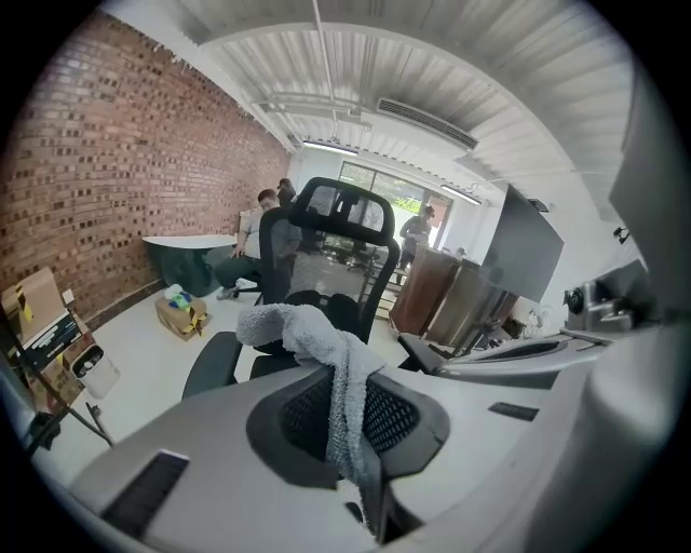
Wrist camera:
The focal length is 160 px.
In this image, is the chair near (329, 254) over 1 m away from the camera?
No
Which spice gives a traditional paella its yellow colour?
Saffron
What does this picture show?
A wide-angle view of a room with a grey cloth held in the foreground, a black mesh-backed chair behind it, cardboard boxes by a brick wall, and people in the background.
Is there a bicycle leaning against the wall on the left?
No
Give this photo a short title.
Fisheye view of a brick-walled office
